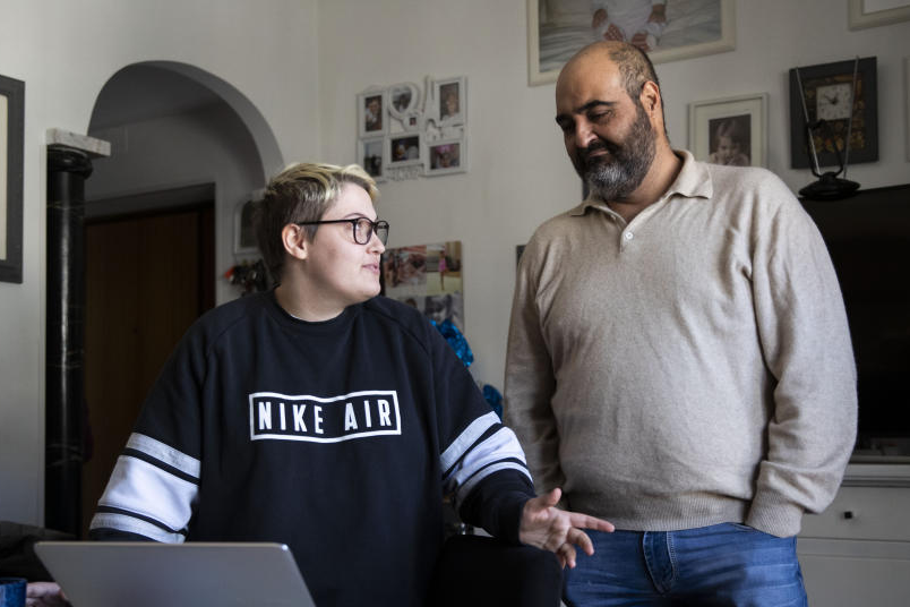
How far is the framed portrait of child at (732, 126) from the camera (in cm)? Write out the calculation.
Endpoints: (688, 130), (767, 130)
True size ≈ 28.8 cm
Size in the image = 767 − 688 = 79 px
Focal length ≈ 1020 px
Depth = focal length × true size / size in the image = 1020 × 28.8 / 79 = 371.8 cm
